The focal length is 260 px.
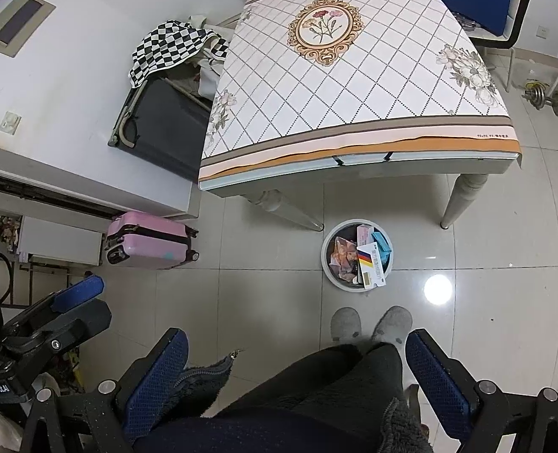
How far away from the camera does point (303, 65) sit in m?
0.538

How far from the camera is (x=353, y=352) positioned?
33.46 inches

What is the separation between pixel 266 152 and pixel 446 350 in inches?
39.03

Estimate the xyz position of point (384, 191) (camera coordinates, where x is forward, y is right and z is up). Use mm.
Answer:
(1085, 459, 161)

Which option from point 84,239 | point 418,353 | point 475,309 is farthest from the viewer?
point 84,239

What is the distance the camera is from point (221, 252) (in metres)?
1.400

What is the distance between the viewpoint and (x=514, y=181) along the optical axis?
0.812 metres

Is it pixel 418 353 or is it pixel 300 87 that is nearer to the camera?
pixel 418 353

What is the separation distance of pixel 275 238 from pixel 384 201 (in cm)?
54.2

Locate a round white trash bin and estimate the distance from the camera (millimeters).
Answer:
(326, 264), 874 millimeters

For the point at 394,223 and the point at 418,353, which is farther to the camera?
the point at 394,223

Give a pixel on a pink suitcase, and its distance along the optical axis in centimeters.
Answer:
(149, 239), 119.9 centimeters

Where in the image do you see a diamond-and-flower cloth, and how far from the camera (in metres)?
(353, 78), 0.468 metres

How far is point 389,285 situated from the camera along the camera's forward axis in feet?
3.235

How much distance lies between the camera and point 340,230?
0.888 meters

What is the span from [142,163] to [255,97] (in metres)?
0.883

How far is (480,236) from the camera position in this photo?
0.851 meters

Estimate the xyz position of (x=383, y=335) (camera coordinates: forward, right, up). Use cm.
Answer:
(88.4, 40.1, -41.4)

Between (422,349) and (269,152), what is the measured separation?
1.580 feet

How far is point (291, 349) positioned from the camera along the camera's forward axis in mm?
1105
